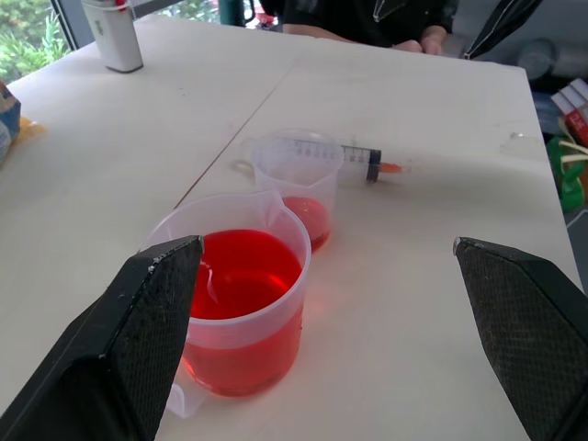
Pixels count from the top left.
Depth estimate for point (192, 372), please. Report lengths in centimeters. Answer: Depth: 23.2 cm.
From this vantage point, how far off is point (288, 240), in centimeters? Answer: About 22.9 cm.
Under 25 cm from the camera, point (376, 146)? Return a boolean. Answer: False
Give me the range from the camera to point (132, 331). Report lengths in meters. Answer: 0.062 m.
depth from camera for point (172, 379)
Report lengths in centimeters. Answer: I'd estimate 7.8 cm.
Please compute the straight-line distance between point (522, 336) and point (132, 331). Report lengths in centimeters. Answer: Estimated: 7.4 cm.
